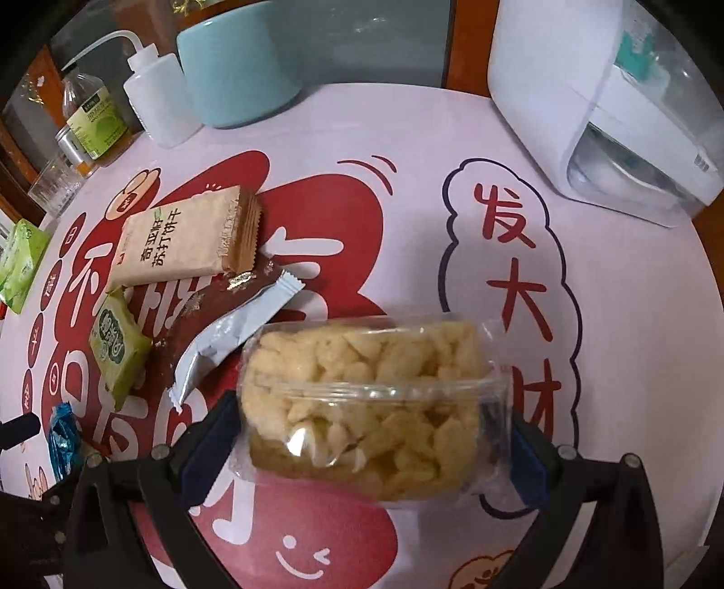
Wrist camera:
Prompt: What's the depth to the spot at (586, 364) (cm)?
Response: 11.3 centimetres.

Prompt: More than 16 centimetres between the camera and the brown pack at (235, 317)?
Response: No.

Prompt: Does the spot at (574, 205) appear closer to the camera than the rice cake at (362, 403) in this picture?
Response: No.

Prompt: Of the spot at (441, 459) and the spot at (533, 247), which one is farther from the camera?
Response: The spot at (533, 247).

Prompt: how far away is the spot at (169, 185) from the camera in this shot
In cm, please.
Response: 17.9 centimetres.

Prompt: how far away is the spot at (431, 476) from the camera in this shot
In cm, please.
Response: 7.5 centimetres.

